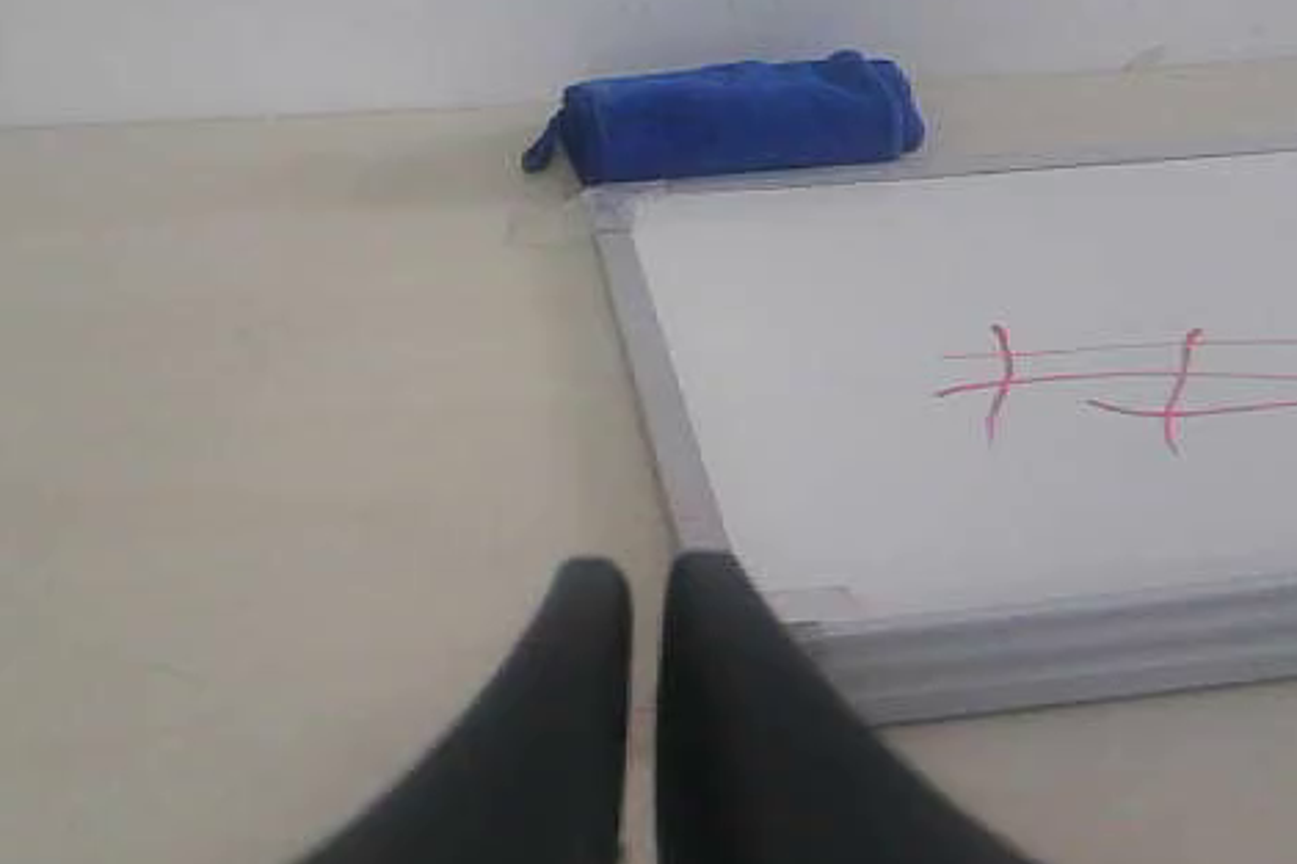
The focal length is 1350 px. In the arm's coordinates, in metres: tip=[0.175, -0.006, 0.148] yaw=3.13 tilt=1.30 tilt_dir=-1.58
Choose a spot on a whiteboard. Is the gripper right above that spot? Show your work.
Whiteboard: pixel (1099, 376)
Going straight down, the gripper lands: below the image
Error right in the image ≈ 0.152 m
Error up in the image ≈ 0.301 m
Image right, in the arm's axes = (cos(yaw), sin(yaw)) = (cos(3.13), sin(3.13)) = (-1.000, 0.012)
Image up, in the arm's axes = (-sin(yaw), cos(yaw)) = (-0.012, -1.000)
Move = error right × image right + error up × image up = 0.152 × (-1.000, 0.012) + 0.301 × (-0.012, -1.000) = (-0.156, -0.299) m
New position = tip + move = (0.175, -0.006) + (-0.156, -0.299) = (0.019, -0.305) m
Length of the move = √((-0.156)² + (-0.299)²) = 0.337 m
Lined up (within 0.02 m)? 0.337 ≥ 0.02, so no
